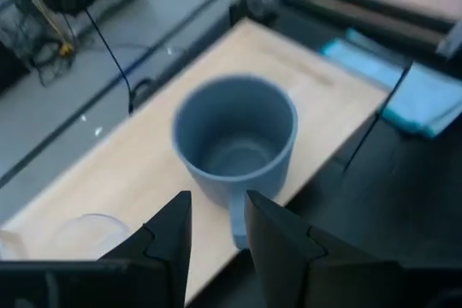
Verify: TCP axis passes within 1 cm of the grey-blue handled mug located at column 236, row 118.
No
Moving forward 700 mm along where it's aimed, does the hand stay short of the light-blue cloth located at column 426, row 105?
No
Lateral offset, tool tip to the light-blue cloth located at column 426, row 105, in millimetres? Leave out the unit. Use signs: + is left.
-316
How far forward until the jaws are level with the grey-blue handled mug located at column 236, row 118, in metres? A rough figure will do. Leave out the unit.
0.13
